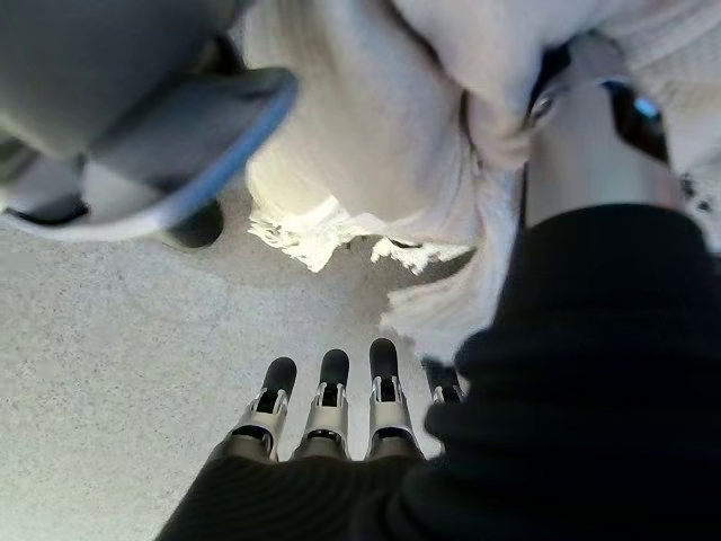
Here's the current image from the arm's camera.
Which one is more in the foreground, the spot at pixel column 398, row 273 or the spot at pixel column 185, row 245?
the spot at pixel column 185, row 245
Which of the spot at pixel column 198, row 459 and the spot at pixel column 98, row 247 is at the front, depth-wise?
the spot at pixel column 98, row 247
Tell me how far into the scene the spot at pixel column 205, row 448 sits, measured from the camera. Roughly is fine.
362 mm
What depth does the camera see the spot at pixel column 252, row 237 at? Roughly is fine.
348 mm
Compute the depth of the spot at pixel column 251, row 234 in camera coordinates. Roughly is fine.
348 mm
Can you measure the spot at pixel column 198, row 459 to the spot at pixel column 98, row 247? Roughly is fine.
231 mm
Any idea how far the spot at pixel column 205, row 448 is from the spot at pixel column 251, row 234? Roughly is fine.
227 mm
